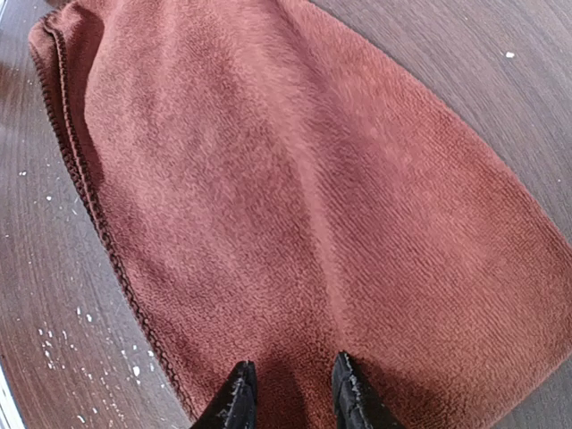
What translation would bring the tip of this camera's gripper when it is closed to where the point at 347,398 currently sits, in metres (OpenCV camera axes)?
(0.015, -0.001, -0.017)

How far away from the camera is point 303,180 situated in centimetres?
10.7

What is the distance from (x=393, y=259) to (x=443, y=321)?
2.9cm

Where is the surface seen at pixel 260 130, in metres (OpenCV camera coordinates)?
(-0.011, -0.032, 0.113)

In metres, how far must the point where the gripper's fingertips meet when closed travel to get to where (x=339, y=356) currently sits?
0.016

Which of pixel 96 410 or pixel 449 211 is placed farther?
pixel 96 410

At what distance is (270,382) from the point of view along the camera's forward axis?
98 millimetres

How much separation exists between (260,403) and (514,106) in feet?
0.513

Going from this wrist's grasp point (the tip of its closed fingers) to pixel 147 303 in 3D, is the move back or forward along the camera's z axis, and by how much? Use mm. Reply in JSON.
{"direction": "forward", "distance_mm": 18}

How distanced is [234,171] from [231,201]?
0.012 m

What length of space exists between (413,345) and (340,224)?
0.050m

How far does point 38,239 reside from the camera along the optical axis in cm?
15.0

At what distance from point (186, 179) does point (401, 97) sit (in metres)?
0.091

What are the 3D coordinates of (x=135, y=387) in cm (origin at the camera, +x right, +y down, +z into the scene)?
(-7.7, 8.7, 11.9)

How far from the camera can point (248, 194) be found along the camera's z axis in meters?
0.111

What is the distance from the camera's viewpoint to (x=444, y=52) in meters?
0.108

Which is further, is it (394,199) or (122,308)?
(122,308)

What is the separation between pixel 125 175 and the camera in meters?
0.121

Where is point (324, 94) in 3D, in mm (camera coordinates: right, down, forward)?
(13, -46, 111)

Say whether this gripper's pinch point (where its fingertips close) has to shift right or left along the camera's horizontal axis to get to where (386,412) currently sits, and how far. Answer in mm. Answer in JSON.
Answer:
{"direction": "right", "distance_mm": 22}

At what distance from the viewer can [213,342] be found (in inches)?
4.08

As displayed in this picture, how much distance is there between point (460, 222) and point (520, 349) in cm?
5.7

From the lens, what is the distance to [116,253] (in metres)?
0.117

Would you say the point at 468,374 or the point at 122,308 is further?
the point at 122,308

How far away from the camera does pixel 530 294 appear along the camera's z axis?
8.5cm
